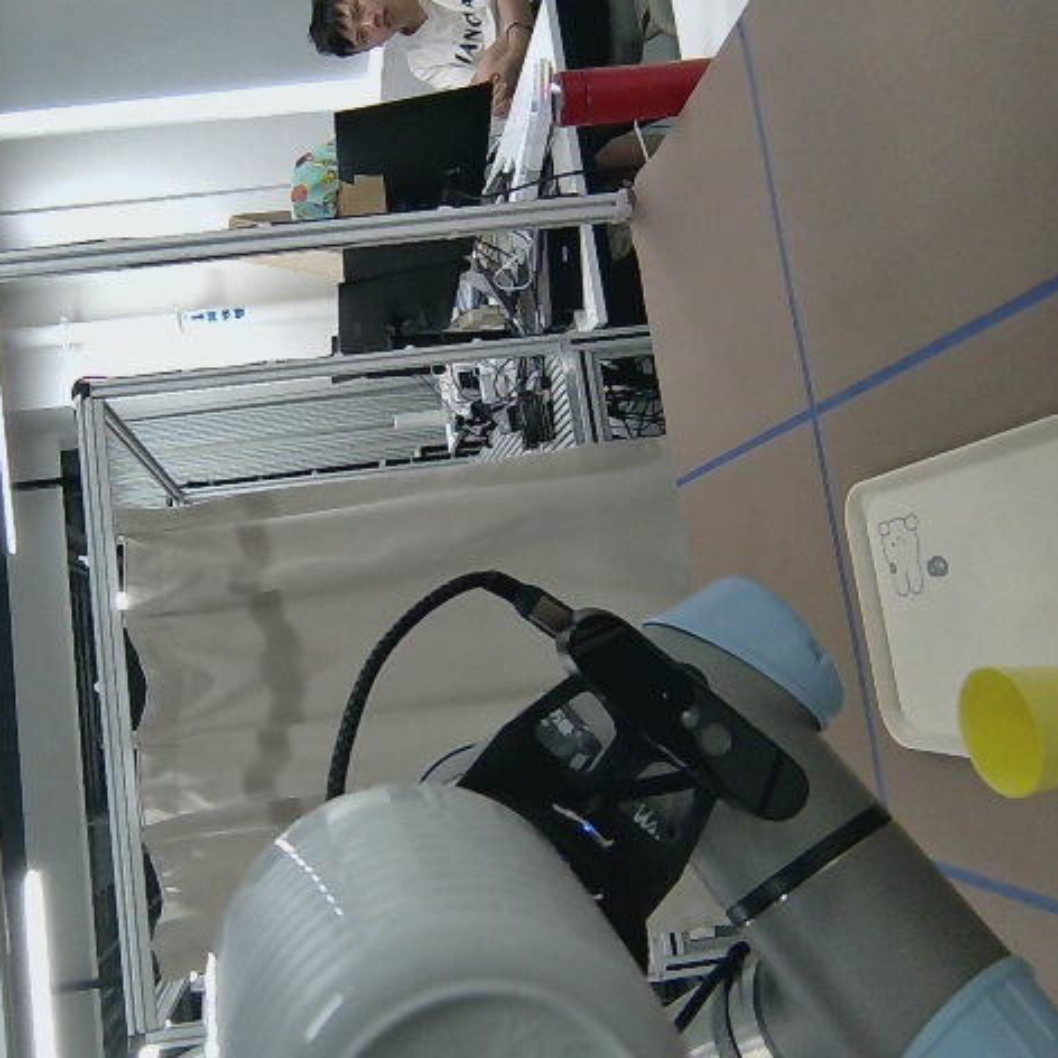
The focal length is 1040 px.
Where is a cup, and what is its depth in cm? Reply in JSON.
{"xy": [1029, 716], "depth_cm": 60.3}
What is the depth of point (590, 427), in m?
2.005
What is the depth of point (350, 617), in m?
1.904
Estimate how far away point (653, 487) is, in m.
1.937
